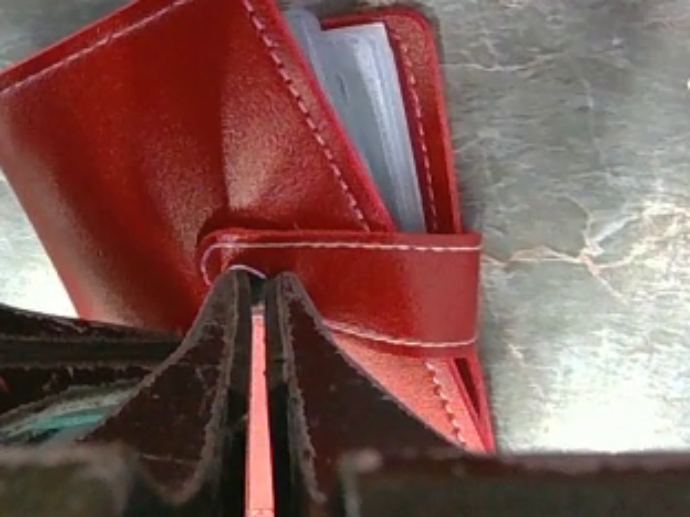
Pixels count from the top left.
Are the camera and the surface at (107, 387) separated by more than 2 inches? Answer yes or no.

Yes

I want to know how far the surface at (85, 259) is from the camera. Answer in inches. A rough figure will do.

Around 6 inches

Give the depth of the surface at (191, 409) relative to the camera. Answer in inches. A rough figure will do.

Around 3 inches

